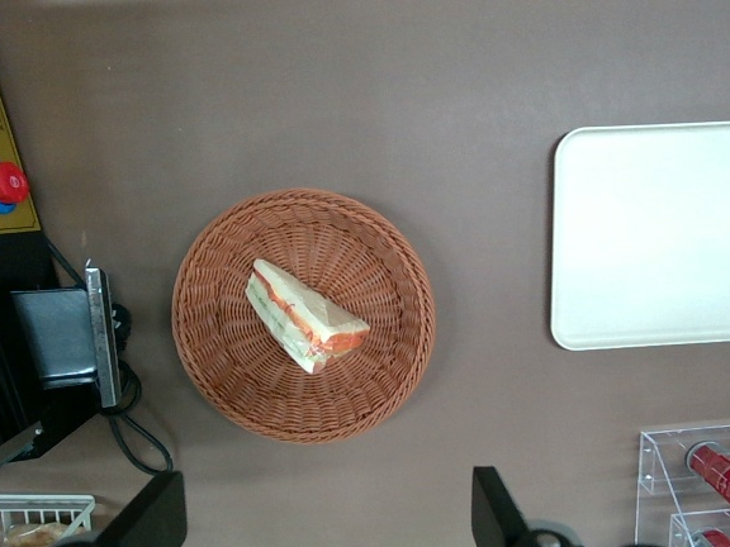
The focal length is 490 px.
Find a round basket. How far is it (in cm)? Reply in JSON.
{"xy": [323, 237], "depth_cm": 56.5}
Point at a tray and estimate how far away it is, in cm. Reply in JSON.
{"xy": [676, 214], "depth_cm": 58.8}
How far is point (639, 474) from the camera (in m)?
0.671
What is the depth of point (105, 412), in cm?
60.4
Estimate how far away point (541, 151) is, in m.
0.568
